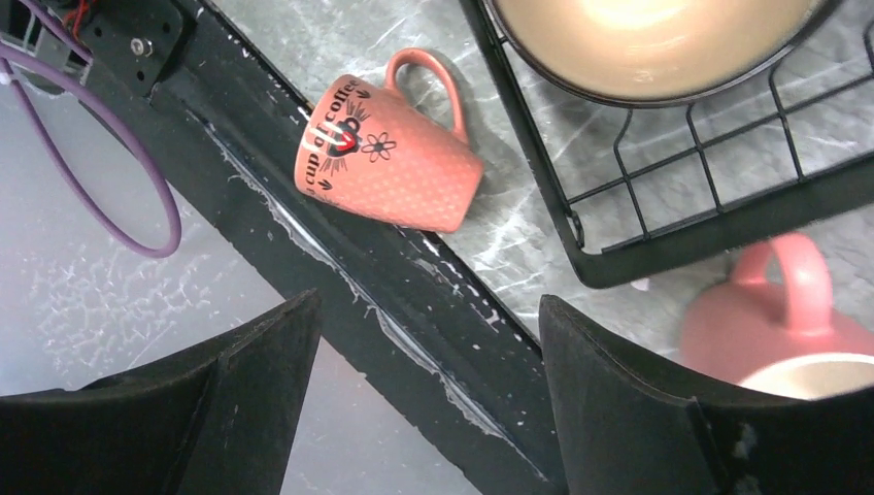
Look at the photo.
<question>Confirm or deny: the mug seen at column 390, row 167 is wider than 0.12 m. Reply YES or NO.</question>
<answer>NO</answer>
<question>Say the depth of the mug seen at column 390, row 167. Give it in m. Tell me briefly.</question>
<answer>Roughly 0.224 m.</answer>
